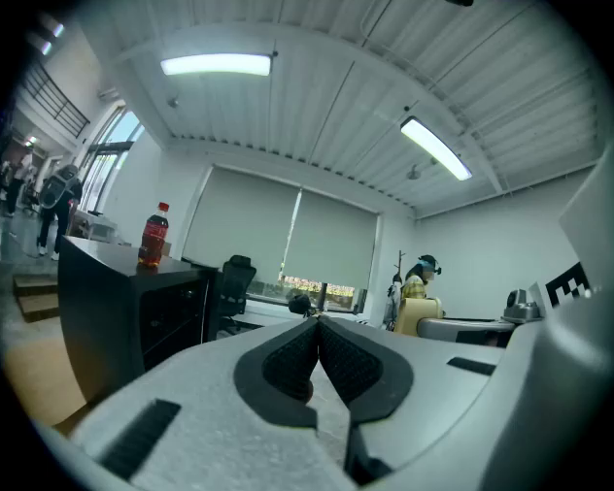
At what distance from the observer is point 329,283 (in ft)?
8.446

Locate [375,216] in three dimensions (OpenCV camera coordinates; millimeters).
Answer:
(1444, -608, 2891)

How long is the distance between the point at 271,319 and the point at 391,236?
2660mm

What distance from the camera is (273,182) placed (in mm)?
2492

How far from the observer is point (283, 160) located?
90.03 inches

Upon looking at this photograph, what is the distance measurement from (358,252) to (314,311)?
135.9 cm

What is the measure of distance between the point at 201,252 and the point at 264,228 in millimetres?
1126

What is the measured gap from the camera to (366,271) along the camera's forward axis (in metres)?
2.723

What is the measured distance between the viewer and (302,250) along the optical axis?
2.490 m

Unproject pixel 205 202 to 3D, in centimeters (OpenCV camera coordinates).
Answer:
(-174.7, -74.0, 219.7)

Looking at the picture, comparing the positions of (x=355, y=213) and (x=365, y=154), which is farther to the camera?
(x=355, y=213)

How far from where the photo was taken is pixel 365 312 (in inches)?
99.15

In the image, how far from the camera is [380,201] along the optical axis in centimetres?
266.8

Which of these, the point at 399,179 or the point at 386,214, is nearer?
the point at 399,179

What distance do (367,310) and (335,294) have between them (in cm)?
69.8

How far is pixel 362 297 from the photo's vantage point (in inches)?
106.13

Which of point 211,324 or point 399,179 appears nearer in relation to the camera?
point 211,324
